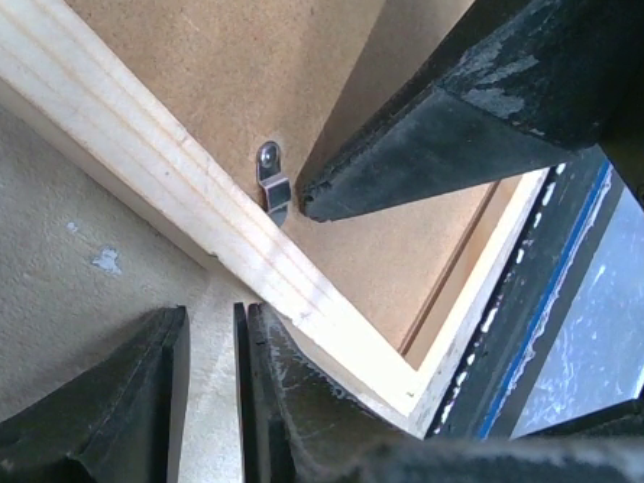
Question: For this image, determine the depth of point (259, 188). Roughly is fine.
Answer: The camera is 15 cm from point (259, 188).

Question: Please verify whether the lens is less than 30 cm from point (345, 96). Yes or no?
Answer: yes

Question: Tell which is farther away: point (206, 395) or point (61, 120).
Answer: My answer is point (206, 395).

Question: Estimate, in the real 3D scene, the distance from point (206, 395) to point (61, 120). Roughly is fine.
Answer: My estimate is 10 cm.

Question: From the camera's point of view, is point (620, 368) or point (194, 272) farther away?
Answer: Point (620, 368) is further away.

